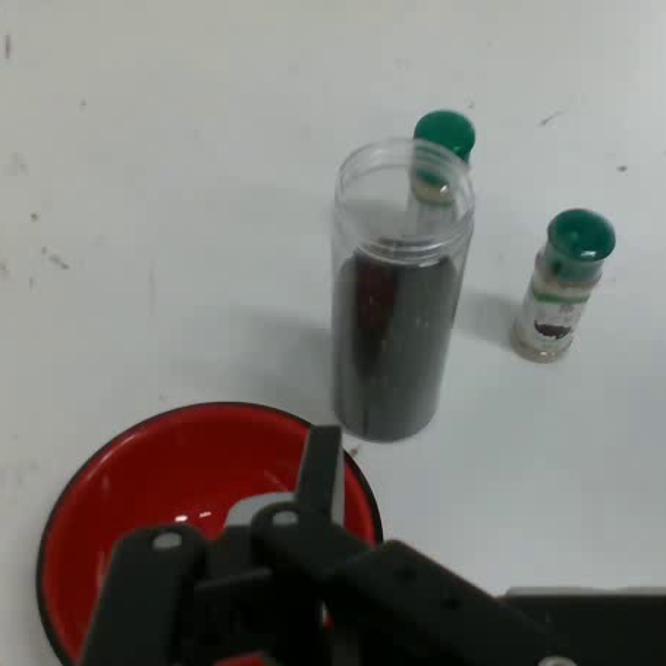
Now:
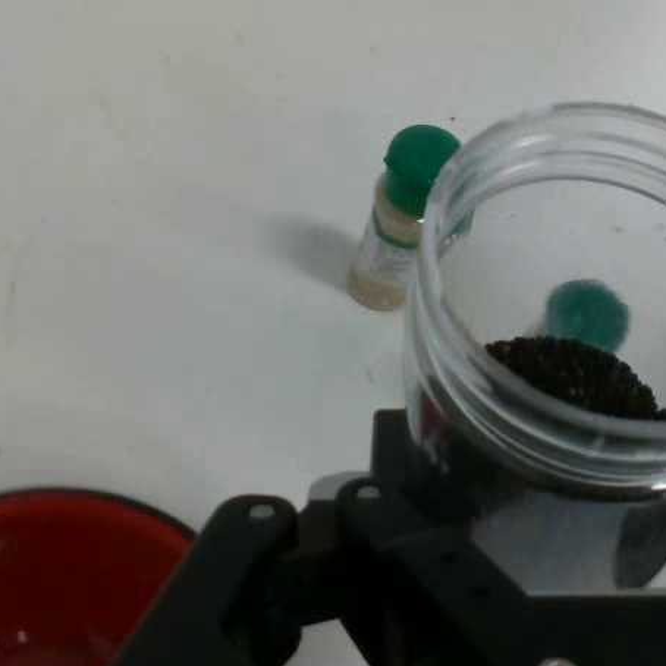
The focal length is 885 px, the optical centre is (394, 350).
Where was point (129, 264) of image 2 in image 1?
[233, 253]
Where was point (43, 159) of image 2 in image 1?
[158, 184]
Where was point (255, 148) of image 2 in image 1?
[317, 152]
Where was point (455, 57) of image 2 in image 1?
[470, 54]
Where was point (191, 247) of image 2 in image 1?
[278, 234]
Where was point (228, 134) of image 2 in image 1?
[294, 144]
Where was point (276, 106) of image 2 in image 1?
[329, 116]
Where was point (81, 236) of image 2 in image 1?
[195, 237]
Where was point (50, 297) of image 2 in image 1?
[179, 284]
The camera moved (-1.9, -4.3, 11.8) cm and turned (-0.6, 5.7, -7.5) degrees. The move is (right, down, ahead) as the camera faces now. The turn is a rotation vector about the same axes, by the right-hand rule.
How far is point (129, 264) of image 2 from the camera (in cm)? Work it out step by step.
Match in image 1: (233, 253)
Lens distortion: small
With the camera's turn undone = (233, 253) rotated by (0.6, -5.7, 7.5) degrees = (155, 215)
Disparity in y = 215 - 264 = -49 px
Pixels from centre = 215 - 350 = -135 px
Depth = (focal length * move down - pixels from centre * move ahead) / disparity = (885 * (-4.3) - (-135) * 11.8) / (-49) = (-3805.5 - (-1593)) / (-49) = -2212.5 / (-49) = 45.2 cm
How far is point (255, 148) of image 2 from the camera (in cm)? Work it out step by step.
Match in image 1: (317, 152)
Lens distortion: small
With the camera's turn undone = (317, 152) rotated by (0.6, -5.7, 7.5) degrees = (255, 125)
Disparity in y = 125 - 148 = -23 px
Pixels from centre = 125 - 350 = -225 px
Depth = (focal length * move down - pixels from centre * move ahead) / disparity = (885 * (-4.3) - (-225) * 11.8) / (-23) = (-3805.5 - (-2655)) / (-23) = -1150.5 / (-23) = 50.0 cm
